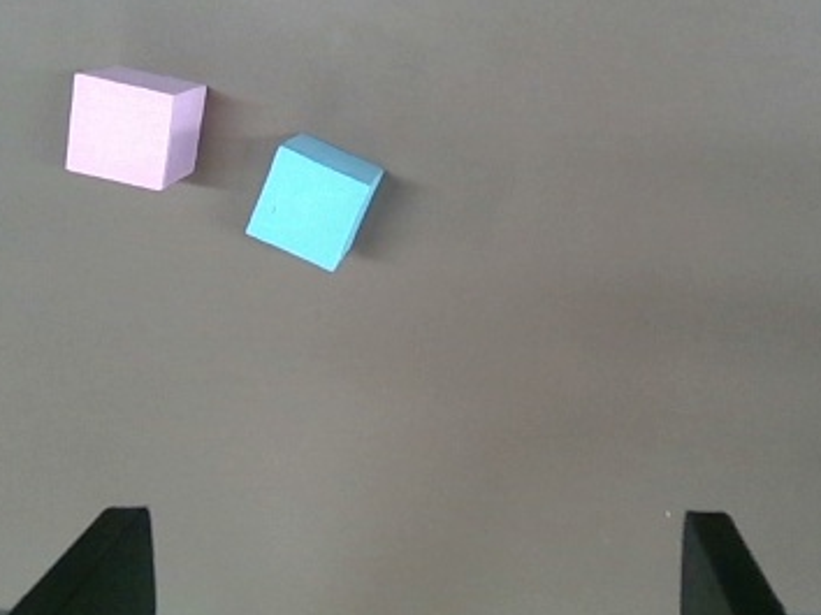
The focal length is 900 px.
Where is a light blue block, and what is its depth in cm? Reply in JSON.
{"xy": [318, 184], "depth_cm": 54.0}
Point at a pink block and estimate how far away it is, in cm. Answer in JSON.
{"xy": [133, 119], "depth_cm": 53.5}
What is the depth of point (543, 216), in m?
0.599
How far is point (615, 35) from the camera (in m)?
0.570
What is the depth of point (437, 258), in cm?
61.0
